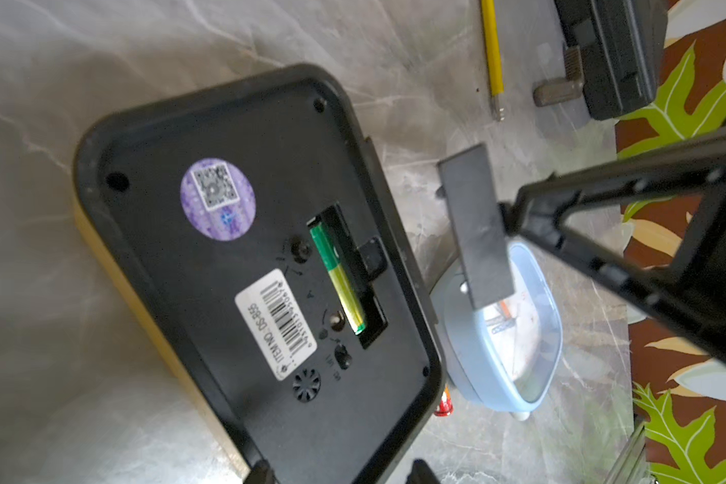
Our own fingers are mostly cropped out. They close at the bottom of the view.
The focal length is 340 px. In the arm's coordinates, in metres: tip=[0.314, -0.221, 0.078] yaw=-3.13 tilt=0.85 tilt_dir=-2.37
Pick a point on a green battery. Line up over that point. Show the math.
Green battery: at (322, 241)
Going straight down, the gripper lands at: (285, 451)
Error right in the picture ≈ 0.015 m
Error up in the picture ≈ 0.070 m
Picture right, in the arm's axes = (cos(yaw), sin(yaw)) = (cos(-3.13), sin(-3.13)) = (-1.000, -0.012)
Picture up, in the arm's axes = (-sin(yaw), cos(yaw)) = (0.012, -1.000)
Move = error right × picture right + error up × picture up = 0.015 × (-1.000, -0.012) + 0.070 × (0.012, -1.000) = (-0.014, -0.070) m
Target = tip + move = (0.314, -0.221) + (-0.014, -0.070) = (0.300, -0.291) m
Distance to move = √((-0.014)² + (-0.070)²) = 0.071 m
Lined up already (within 0.02 m)? 0.071 ≥ 0.02, so no
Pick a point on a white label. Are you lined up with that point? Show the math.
White label: at (271, 313)
Going straight down, the gripper lands at: (285, 451)
Error right in the picture ≈ -0.006 m
Error up in the picture ≈ 0.044 m
Picture right, in the arm's axes = (cos(yaw), sin(yaw)) = (cos(-3.13), sin(-3.13)) = (-1.000, -0.012)
Picture up, in the arm's axes = (-sin(yaw), cos(yaw)) = (0.012, -1.000)
Move = error right × picture right + error up × picture up = -0.006 × (-1.000, -0.012) + 0.044 × (0.012, -1.000) = (0.007, -0.044) m
Target = tip + move = (0.314, -0.221) + (0.007, -0.044) = (0.321, -0.265) m
Distance to move = √(0.007² + (-0.044)²) = 0.045 m
Lined up (within 0.02 m)? 0.045 ≥ 0.02, so no
